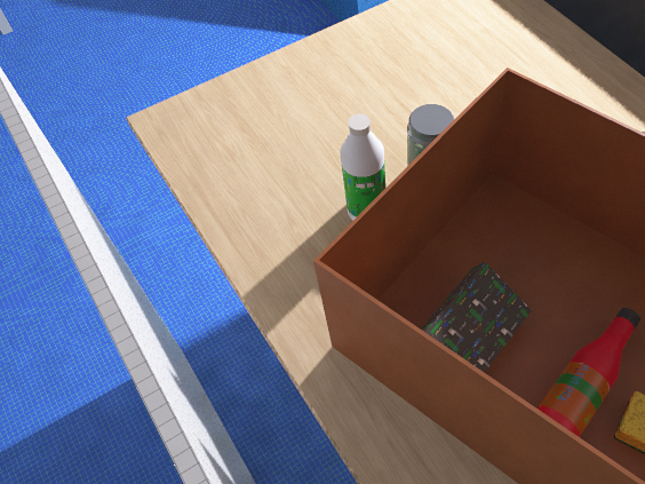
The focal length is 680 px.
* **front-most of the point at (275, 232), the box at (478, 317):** The box at (478, 317).
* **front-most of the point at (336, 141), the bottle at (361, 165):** The bottle at (361, 165).
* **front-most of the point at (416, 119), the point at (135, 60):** The point at (416, 119).
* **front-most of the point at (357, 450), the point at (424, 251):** The point at (357, 450).
